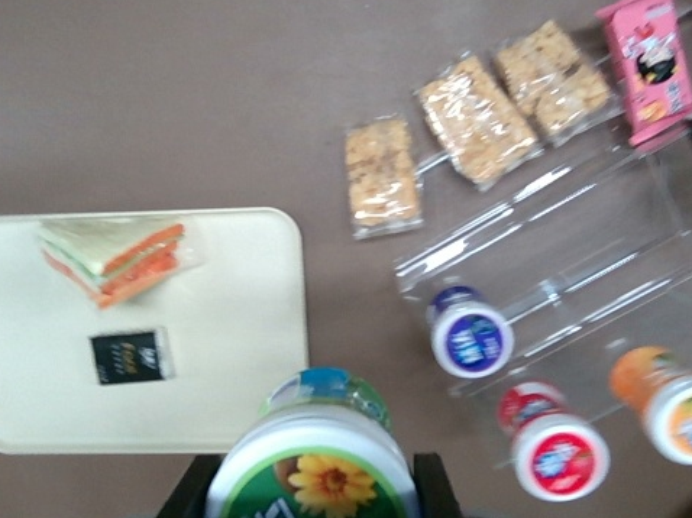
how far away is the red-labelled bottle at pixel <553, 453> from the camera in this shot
It's about 35.0 centimetres away.
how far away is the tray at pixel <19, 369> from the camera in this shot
It's about 61.7 centimetres away.
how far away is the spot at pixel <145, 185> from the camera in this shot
It's about 57.6 centimetres away.
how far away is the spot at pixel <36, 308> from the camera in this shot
It's about 60.4 centimetres away.
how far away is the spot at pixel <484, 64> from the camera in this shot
It's about 53.3 centimetres away.
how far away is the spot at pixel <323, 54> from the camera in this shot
It's about 54.3 centimetres away.
